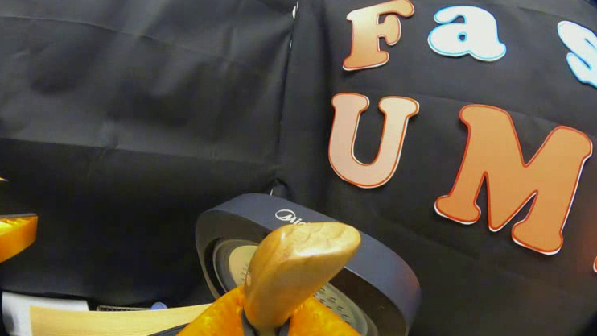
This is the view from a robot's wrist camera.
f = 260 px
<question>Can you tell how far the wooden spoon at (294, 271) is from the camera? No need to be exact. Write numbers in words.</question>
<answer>eight centimetres</answer>
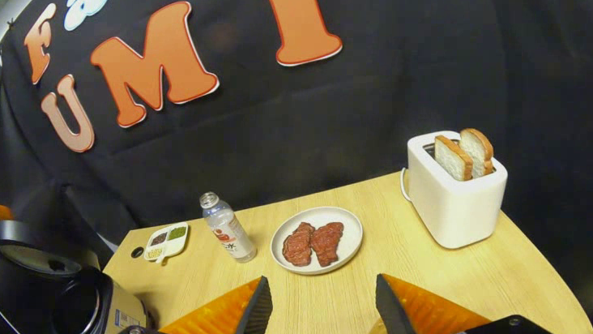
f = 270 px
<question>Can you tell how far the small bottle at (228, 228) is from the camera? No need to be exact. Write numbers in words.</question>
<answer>fifty centimetres</answer>
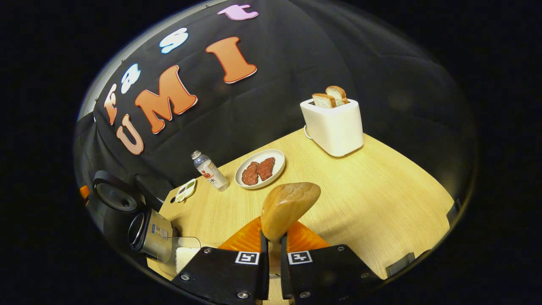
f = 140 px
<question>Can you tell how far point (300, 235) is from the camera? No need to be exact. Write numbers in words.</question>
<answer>ten centimetres</answer>
